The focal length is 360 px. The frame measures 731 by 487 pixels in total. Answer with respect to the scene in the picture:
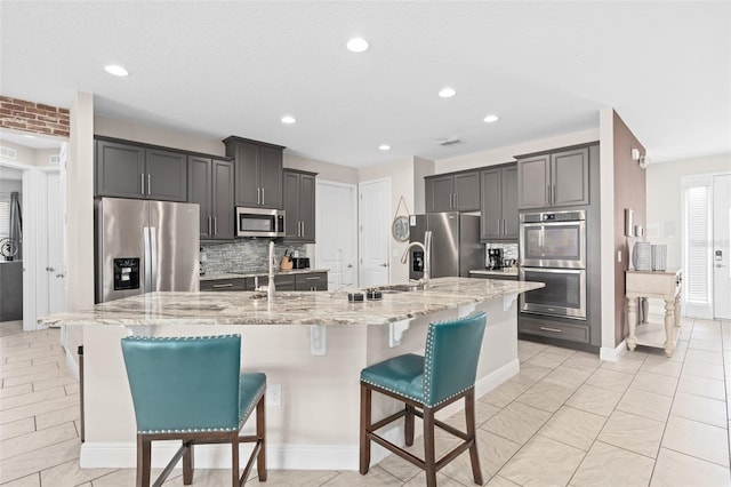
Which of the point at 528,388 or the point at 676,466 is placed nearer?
the point at 676,466

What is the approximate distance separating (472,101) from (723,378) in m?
3.47

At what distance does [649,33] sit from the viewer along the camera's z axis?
2465 mm

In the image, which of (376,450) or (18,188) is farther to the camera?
(18,188)

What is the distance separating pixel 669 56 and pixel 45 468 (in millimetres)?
4982

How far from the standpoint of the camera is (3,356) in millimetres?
4082

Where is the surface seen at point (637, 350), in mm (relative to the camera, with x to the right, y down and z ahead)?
(3197, 1253, 4270)

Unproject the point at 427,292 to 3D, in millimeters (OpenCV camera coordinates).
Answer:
(459, 358, 2684)

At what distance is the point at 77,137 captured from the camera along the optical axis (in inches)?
132

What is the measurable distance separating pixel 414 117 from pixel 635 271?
305 centimetres

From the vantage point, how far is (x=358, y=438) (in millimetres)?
2072

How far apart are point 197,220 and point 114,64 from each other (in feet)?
5.47

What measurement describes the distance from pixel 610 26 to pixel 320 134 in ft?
10.3

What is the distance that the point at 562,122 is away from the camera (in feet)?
13.9

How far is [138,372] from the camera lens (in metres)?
1.43

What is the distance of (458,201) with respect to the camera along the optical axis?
557 centimetres

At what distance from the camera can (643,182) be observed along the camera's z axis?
5.16 meters

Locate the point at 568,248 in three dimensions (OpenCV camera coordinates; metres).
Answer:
(2.36, 0.06, 4.23)

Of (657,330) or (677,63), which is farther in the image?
(657,330)

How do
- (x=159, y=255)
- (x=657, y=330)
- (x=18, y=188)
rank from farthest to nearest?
(x=18, y=188)
(x=657, y=330)
(x=159, y=255)

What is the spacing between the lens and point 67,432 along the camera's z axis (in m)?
2.47

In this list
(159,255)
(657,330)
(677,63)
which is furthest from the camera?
(657,330)

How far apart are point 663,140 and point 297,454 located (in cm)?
581
